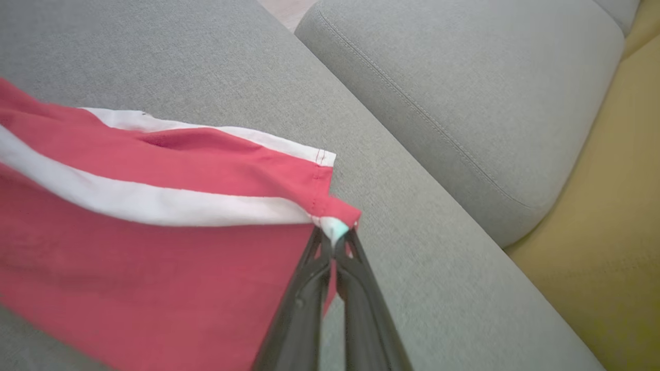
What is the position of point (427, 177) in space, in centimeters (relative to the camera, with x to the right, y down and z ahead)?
(11.7, -3.5, 30.5)

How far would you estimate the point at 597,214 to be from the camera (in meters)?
0.355

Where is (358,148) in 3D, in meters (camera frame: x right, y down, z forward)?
(0.031, -0.065, 0.283)

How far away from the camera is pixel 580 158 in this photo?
0.477 m

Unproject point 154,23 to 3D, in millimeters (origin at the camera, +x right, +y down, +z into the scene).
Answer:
(-202, -210, 282)

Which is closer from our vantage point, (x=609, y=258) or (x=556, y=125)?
(x=609, y=258)

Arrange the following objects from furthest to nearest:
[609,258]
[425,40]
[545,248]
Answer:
[425,40]
[545,248]
[609,258]

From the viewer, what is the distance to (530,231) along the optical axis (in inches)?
16.05

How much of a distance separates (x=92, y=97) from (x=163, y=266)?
17.9 cm

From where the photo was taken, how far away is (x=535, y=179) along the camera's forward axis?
0.391m

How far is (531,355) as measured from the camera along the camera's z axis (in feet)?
0.786

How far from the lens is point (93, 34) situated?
0.833 ft

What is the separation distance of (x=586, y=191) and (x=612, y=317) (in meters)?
0.205

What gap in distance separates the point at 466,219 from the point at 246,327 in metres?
0.257

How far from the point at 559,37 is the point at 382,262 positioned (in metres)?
0.787

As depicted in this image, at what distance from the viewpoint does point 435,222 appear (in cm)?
27.3

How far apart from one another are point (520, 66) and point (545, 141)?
16.8 cm

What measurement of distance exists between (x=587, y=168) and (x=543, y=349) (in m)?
0.392

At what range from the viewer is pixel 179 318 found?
0.171 m

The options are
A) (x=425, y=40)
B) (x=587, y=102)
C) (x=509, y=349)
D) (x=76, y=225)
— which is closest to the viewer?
(x=76, y=225)

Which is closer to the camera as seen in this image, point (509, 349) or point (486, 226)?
point (509, 349)

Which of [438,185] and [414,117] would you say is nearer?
[438,185]

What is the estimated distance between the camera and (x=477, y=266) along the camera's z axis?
0.869 feet
